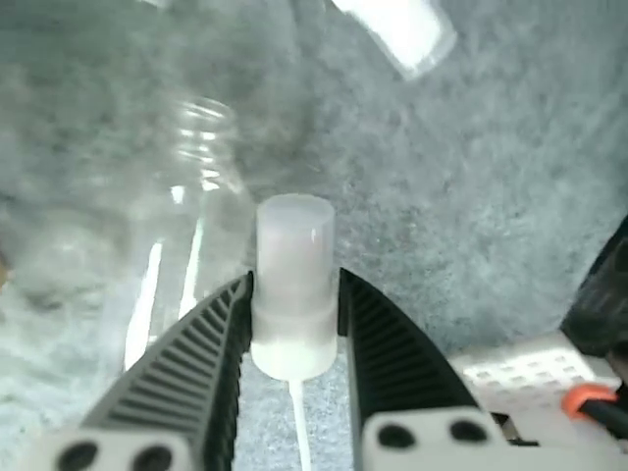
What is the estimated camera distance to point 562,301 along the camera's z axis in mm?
187

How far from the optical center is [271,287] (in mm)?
118

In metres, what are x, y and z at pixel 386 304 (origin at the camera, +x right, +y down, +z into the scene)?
(0.019, 0.018, 0.117)

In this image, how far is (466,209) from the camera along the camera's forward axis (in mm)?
160

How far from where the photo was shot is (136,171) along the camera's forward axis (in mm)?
144

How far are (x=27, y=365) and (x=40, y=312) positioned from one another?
34 millimetres

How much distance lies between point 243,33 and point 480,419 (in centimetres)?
11.1

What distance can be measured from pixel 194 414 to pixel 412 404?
0.136 feet

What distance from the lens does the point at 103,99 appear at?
0.13m

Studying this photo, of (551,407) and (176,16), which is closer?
(176,16)

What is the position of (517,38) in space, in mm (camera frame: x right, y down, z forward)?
(60, -58, 130)

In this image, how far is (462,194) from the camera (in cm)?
15.7

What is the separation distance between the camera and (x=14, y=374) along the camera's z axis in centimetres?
19.0

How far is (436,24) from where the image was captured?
0.414ft

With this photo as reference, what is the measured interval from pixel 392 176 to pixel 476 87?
0.04 m

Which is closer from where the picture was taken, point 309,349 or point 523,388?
point 309,349

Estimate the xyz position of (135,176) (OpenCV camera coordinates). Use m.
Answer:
(-0.058, -0.020, 0.145)

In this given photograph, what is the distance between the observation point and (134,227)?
0.15m

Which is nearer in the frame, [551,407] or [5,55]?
[5,55]

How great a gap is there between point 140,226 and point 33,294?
53 mm

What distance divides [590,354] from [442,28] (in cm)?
16.5
